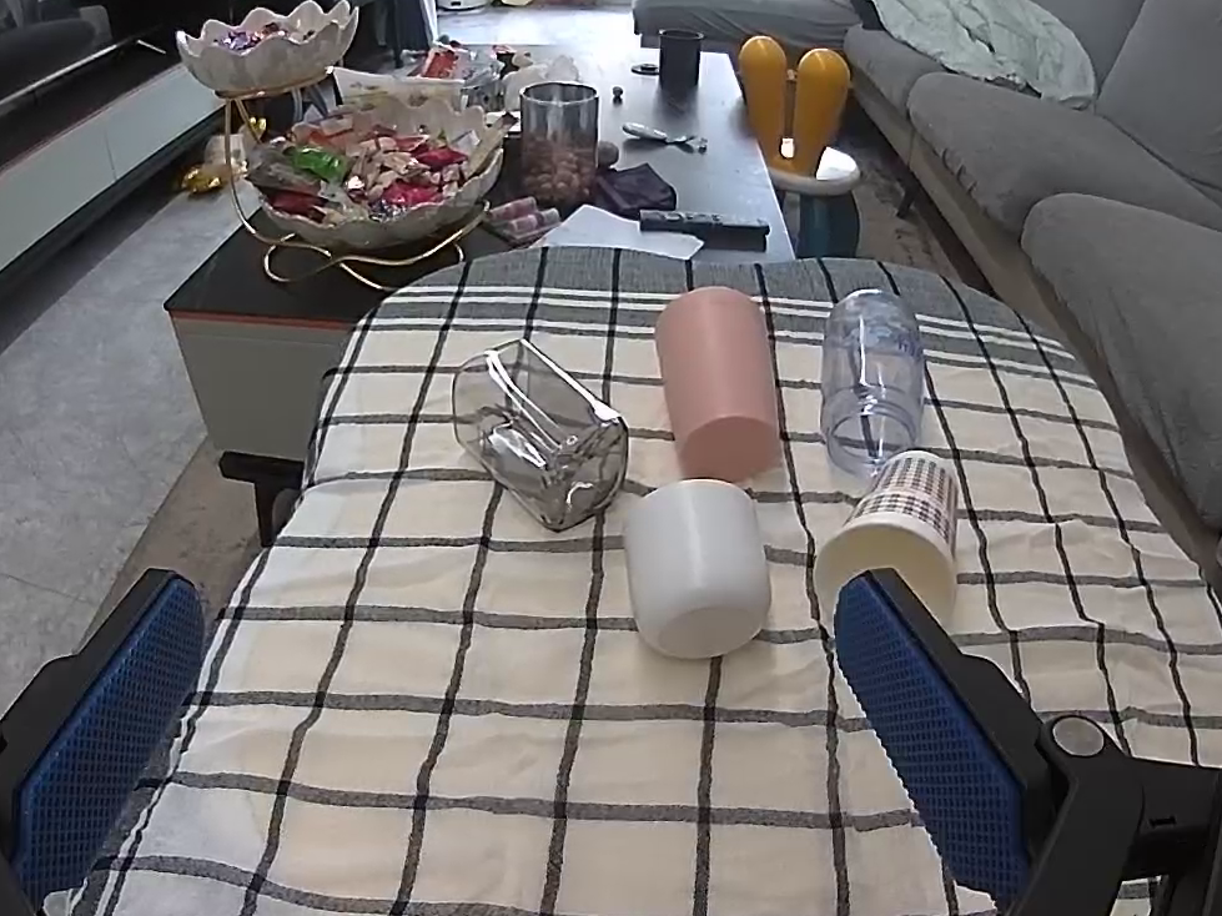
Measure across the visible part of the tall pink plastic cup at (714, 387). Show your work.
True size ~ 6.7 cm
Edge pixels: (664, 395), (774, 379)
Size in pixels = sqrt((774 - 664)**2 + (395 - 379)**2) = 111 px
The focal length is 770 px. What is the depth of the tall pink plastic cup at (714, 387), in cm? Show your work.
Distance from the camera = focal length * true size / size in pixels = 770 * 6.7 / 111 = 46.5 cm
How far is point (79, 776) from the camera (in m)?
0.065
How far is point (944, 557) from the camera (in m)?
0.308
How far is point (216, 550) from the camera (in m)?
1.033
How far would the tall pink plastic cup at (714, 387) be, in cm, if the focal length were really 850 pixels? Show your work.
Distance from the camera = focal length * true size / size in pixels = 850 * 6.7 / 111 = 51.3 cm
